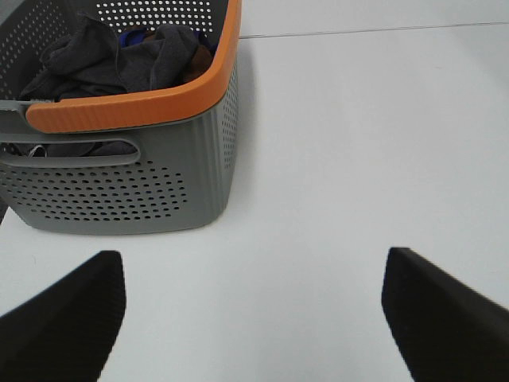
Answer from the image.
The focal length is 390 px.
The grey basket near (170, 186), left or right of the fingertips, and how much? Approximately 2.9 inches left.
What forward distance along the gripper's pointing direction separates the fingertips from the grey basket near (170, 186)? The grey basket near (170, 186): 9.4 inches.
